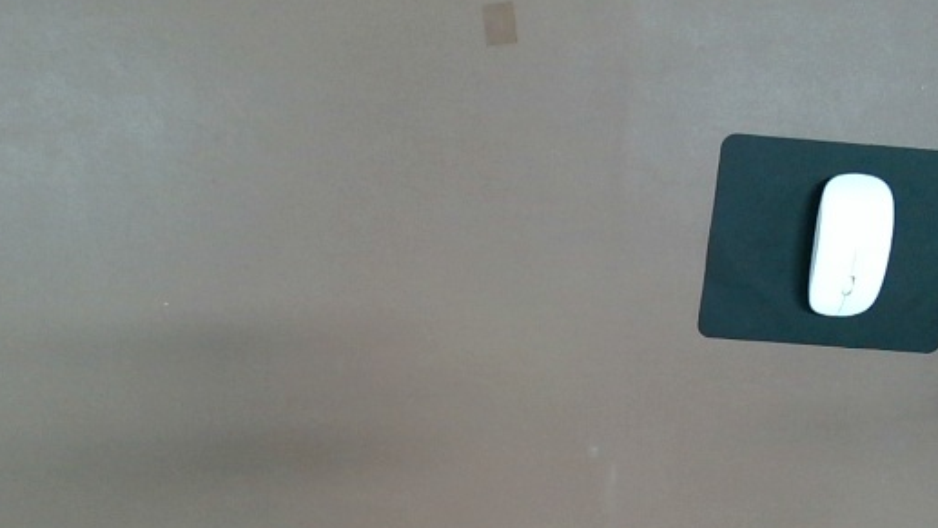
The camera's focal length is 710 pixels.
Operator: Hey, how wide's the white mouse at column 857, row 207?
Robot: I'd say 5.8 cm.
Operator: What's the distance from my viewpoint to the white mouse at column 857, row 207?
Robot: 54.0 cm or so.
